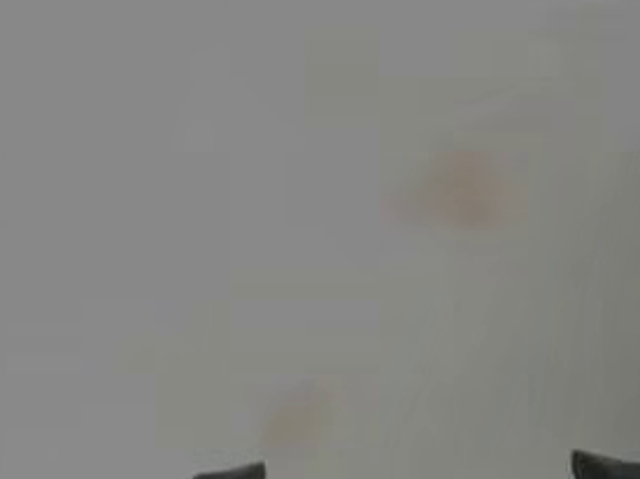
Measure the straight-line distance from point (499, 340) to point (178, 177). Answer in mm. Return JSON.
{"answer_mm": 294}
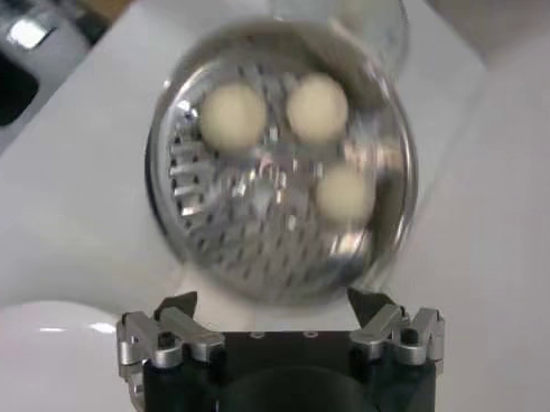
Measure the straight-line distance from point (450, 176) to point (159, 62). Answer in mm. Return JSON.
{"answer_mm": 551}
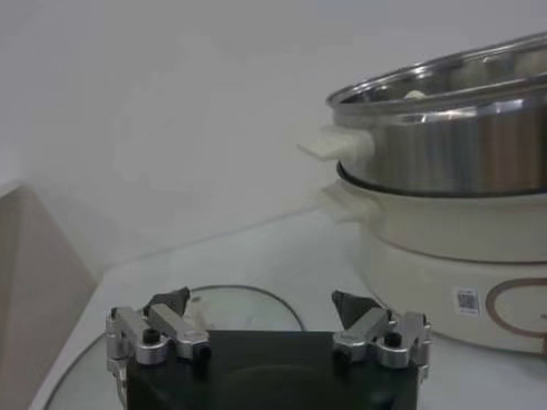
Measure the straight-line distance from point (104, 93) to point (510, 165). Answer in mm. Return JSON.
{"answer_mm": 561}
